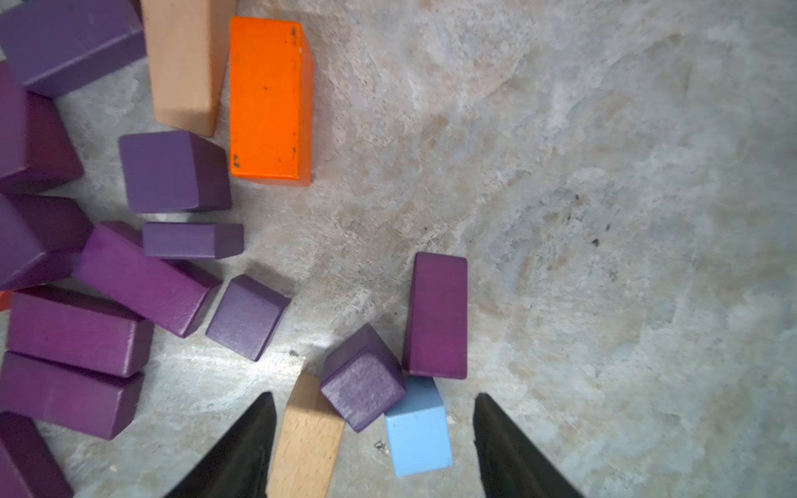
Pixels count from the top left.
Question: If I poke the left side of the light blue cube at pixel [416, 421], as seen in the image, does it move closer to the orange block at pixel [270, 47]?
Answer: No.

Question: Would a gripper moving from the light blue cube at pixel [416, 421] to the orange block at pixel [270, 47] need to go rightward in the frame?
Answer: No.

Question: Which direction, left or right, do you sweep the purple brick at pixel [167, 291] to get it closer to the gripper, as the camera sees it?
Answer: Right.

